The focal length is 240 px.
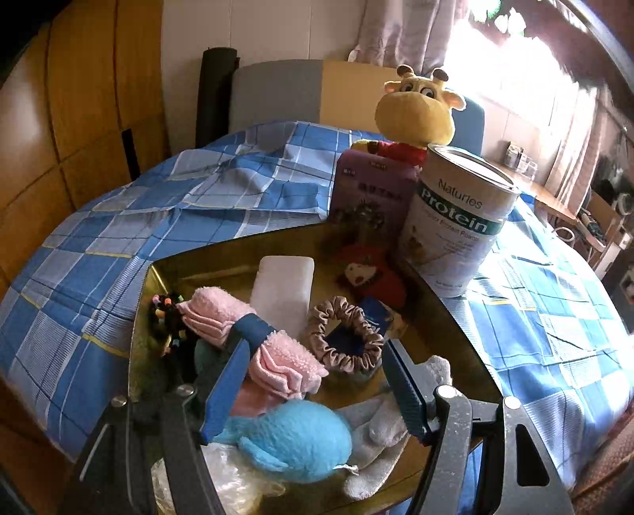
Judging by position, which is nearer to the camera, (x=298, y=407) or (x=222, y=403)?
(x=222, y=403)

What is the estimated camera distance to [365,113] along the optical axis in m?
0.806

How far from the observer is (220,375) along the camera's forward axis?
0.082 meters

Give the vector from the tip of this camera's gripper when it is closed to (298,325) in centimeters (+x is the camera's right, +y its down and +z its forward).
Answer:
(-1.5, 1.1, 9.2)

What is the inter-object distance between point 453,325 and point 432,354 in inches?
1.94

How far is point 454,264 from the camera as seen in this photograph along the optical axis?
0.828 ft

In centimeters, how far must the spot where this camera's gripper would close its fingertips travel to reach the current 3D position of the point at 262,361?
5.5

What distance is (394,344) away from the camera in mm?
104

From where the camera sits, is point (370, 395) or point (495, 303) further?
point (495, 303)

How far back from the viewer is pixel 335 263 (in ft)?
1.032

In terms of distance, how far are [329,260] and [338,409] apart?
19.2 centimetres

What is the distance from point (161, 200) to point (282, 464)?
1.794 ft

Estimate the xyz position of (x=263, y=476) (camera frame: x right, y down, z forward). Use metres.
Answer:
(-0.035, 0.135, 0.121)

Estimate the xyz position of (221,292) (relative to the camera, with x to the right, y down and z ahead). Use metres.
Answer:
(-0.079, 0.013, 0.195)

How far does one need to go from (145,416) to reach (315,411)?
0.349 feet

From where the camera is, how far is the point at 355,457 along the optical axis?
5.64 inches

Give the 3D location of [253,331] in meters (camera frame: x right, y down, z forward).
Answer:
(-0.046, 0.041, 0.175)

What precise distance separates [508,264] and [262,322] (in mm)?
457

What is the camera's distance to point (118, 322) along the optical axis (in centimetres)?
23.4

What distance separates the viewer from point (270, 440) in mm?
111

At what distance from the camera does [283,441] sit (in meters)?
0.111

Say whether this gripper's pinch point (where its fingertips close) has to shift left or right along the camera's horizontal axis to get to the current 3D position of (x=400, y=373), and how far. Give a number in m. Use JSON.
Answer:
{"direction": "right", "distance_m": 0.035}

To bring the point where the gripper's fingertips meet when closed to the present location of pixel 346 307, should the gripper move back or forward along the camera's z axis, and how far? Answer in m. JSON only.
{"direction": "forward", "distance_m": 0.076}

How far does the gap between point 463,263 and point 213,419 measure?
0.932ft

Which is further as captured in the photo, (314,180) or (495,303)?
(314,180)

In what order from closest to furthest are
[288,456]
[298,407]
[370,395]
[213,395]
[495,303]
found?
[213,395], [288,456], [298,407], [370,395], [495,303]

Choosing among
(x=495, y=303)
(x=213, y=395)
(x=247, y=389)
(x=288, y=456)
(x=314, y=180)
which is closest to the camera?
(x=213, y=395)
